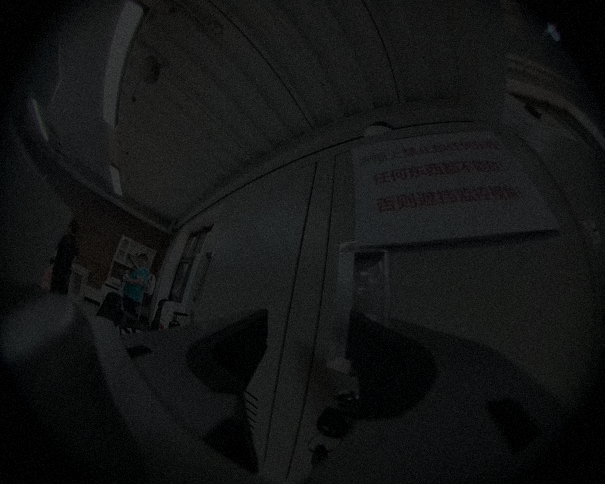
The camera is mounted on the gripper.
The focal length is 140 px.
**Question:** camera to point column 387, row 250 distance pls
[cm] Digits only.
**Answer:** 10.6

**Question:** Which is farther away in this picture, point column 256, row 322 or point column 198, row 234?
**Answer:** point column 198, row 234

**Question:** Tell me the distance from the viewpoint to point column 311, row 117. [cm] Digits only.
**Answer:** 94.1

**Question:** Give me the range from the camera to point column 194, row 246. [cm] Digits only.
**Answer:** 268.2

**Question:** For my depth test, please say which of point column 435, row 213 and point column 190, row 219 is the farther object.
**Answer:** point column 190, row 219

